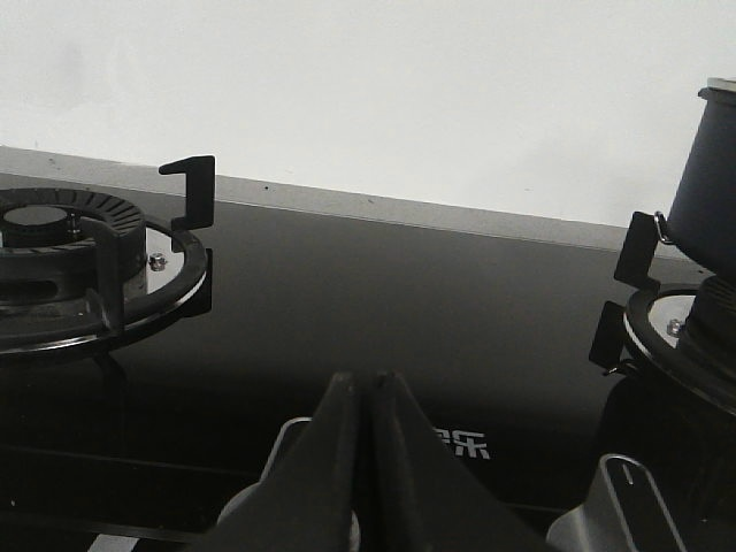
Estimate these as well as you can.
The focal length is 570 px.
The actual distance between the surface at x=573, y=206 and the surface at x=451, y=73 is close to 18.3cm.
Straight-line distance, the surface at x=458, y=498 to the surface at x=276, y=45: 50.9cm.
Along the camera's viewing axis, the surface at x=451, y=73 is 52.8cm out.
